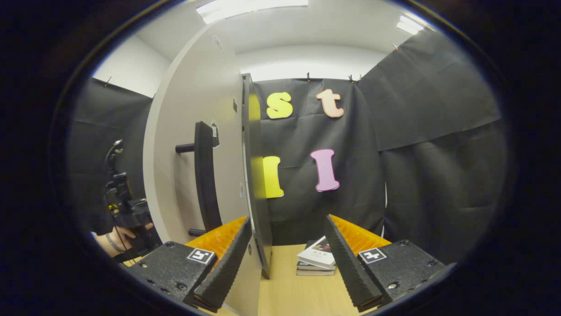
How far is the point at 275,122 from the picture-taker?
3.183 feet

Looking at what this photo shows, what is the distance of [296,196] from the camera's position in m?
0.892

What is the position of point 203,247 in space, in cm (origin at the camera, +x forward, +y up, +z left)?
(7.7, -7.3, 5.7)

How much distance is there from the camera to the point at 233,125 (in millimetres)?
365

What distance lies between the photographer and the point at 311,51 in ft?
3.259

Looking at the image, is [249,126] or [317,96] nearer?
[249,126]

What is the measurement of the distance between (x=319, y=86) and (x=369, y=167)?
74.1 centimetres

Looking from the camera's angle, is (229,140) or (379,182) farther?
(379,182)

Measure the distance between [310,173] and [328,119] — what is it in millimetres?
420

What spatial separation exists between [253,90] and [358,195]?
2.895ft

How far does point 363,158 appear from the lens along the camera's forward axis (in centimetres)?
82.3

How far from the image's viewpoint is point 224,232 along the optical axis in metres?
0.105

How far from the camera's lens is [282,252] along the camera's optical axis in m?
0.680

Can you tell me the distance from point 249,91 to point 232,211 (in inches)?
17.23

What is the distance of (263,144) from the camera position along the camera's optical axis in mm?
966

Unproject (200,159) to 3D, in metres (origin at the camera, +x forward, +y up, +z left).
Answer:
(0.108, -0.001, 0.066)

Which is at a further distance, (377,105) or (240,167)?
(377,105)

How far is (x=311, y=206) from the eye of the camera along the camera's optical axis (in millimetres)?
867

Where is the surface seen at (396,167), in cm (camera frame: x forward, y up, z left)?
(65.6, -5.8, -67.5)

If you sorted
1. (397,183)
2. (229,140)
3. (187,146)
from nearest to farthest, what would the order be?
(187,146), (229,140), (397,183)

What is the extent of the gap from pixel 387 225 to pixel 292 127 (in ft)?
3.368

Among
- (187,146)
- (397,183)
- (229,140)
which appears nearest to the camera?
(187,146)

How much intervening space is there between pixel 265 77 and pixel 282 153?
716 millimetres
